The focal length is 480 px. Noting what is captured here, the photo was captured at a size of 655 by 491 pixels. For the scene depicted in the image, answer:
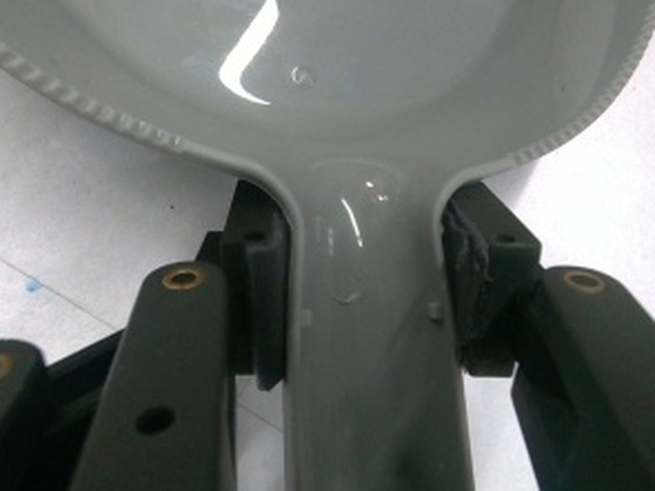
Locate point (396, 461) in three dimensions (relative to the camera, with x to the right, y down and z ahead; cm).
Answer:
(1.1, 3.4, 7.6)

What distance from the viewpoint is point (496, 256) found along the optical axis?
76 mm

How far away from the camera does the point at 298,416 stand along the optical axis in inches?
3.15

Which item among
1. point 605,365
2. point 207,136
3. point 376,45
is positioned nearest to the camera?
point 605,365

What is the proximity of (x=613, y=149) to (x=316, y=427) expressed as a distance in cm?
13.1

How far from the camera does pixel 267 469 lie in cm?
10.9

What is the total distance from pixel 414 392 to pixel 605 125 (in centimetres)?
11.8

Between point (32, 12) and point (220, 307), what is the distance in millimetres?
66

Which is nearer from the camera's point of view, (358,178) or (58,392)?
(58,392)

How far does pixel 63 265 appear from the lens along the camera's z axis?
10.2 centimetres

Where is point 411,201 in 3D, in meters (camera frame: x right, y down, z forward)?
(0.016, -0.009, 0.093)

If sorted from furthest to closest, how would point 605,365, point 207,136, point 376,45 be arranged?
point 376,45 → point 207,136 → point 605,365

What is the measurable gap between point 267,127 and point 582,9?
8.0cm

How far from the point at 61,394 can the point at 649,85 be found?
0.605 ft

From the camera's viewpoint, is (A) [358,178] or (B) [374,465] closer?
(B) [374,465]

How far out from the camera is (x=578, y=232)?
14.3cm

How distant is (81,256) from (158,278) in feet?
0.13

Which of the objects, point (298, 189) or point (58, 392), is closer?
point (58, 392)

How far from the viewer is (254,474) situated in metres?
0.11

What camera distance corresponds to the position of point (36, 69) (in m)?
0.07

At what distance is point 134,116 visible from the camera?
0.08m

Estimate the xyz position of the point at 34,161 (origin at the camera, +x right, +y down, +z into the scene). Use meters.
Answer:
(-0.063, -0.018, 0.103)

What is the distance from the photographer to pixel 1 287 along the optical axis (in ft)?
0.32
